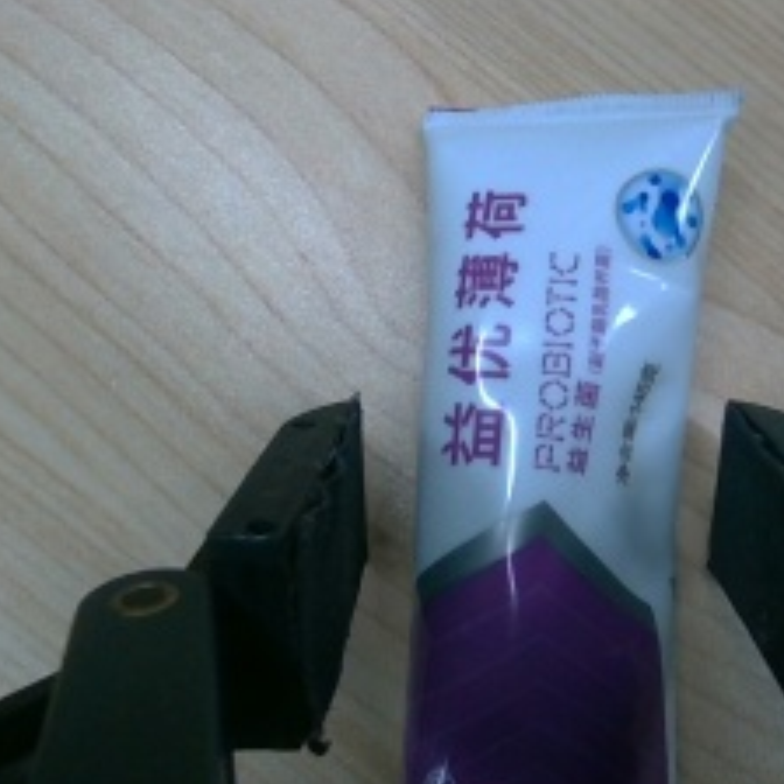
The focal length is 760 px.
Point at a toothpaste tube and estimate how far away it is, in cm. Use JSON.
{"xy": [568, 180], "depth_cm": 10.2}
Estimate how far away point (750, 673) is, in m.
0.110
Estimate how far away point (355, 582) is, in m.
0.090
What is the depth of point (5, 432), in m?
0.113
